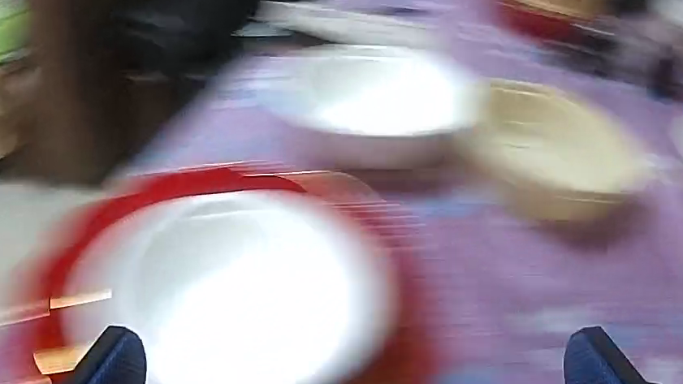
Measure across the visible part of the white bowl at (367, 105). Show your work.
Actual size ≈ 14.9 cm
Edges: (281, 104), (476, 111)
Apparent size = √((476 − 281)² + (111 − 104)²) = 195 px
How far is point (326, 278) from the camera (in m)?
0.242
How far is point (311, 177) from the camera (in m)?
0.367
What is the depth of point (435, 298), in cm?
28.6
